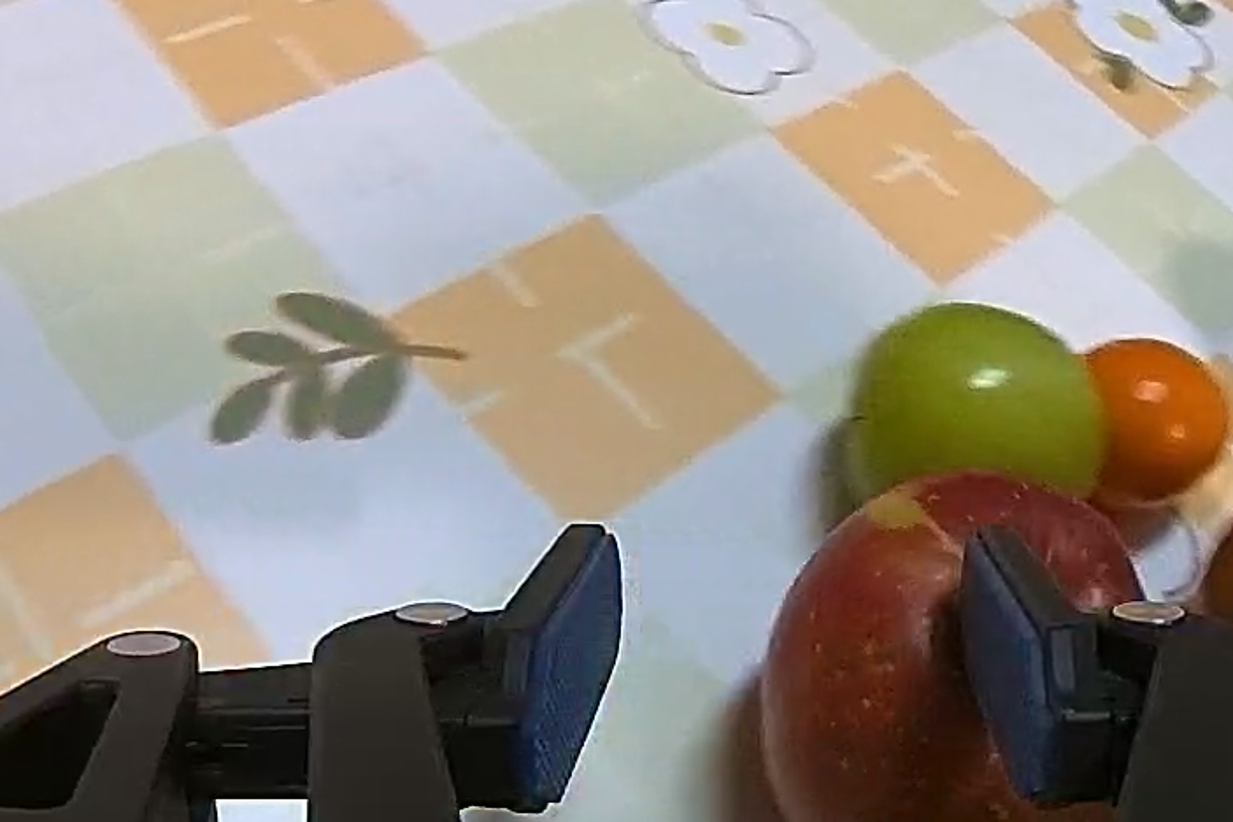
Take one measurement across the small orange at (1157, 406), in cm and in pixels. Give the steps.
Actual size ≈ 3.2 cm
Edges: (1153, 340), (1165, 499)
Size in pixels = √((1165 - 1153)² + (499 - 340)²) = 159 px
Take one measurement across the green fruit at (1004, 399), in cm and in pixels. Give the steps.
Actual size ≈ 4.5 cm
Edges: (852, 402), (1099, 398)
Size in pixels = √((1099 - 852)² + (402 - 398)²) = 247 px
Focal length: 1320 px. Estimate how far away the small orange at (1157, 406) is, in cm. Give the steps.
Depth = focal length · actual size / size in pixels = 1320 · 3.2 / 159 = 26.6 cm
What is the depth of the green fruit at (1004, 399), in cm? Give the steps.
Depth = focal length · actual size / size in pixels = 1320 · 4.5 / 247 = 24.0 cm
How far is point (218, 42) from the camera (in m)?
0.26
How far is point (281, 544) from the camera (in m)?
0.20
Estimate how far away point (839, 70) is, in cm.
33.5
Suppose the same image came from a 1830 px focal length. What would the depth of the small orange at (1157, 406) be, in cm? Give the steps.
Depth = focal length · actual size / size in pixels = 1830 · 3.2 / 159 = 36.8 cm
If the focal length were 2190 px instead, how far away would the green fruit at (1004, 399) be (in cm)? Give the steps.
Depth = focal length · actual size / size in pixels = 2190 · 4.5 / 247 = 39.9 cm
